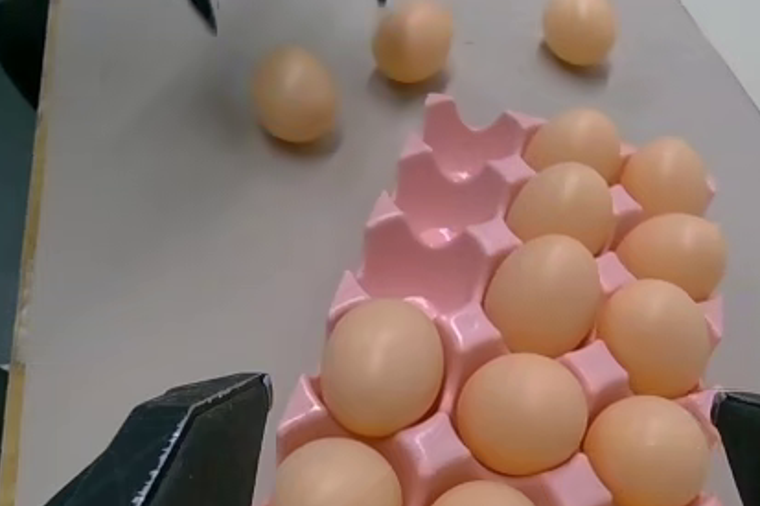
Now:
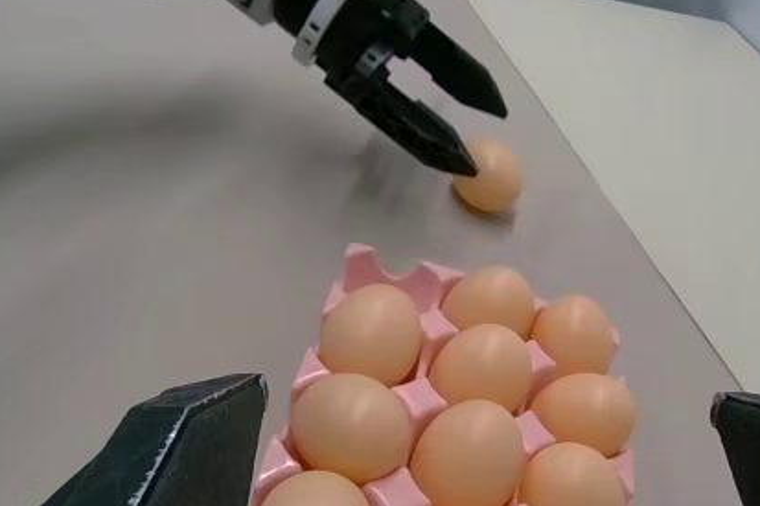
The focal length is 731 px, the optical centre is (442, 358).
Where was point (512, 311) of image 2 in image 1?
[596, 154]
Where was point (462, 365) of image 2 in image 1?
[540, 208]
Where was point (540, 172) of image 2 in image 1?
[639, 22]
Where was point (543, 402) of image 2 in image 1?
[627, 243]
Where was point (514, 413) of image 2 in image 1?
[595, 256]
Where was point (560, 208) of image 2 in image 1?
[659, 59]
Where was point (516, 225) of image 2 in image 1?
[611, 80]
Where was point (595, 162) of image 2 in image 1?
[702, 10]
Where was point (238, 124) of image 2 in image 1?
out of view
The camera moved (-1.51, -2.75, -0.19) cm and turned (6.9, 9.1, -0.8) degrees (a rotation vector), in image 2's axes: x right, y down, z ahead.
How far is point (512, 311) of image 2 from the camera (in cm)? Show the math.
Match in image 1: (596, 154)
Lens distortion: small
With the camera's turn undone = (596, 154) rotated by (-6.9, -9.1, 0.8) degrees = (477, 251)
Disparity in y = 251 - 311 = -60 px
Pixels from centre = 251 - 358 = -107 px
Depth = (focal length × move down - pixels from centre × move ahead) / disparity = (731 × (-2.75) - (-107) × (-0.19)) / (-60) = (-2010.25 - 20.33) / (-60) = -2030.58 / (-60) = 33.8 cm
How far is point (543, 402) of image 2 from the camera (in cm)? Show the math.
Match in image 1: (627, 243)
Lens distortion: small
With the camera's turn undone = (627, 243) rotated by (-6.9, -9.1, 0.8) degrees = (507, 336)
Disparity in y = 336 - 402 = -66 px
Pixels from centre = 336 - 358 = -22 px
Depth = (focal length × move down - pixels from centre × move ahead) / disparity = (731 × (-2.75) - (-22) × (-0.19)) / (-66) = (-2010.25 - 4.18) / (-66) = -2014.43 / (-66) = 30.5 cm
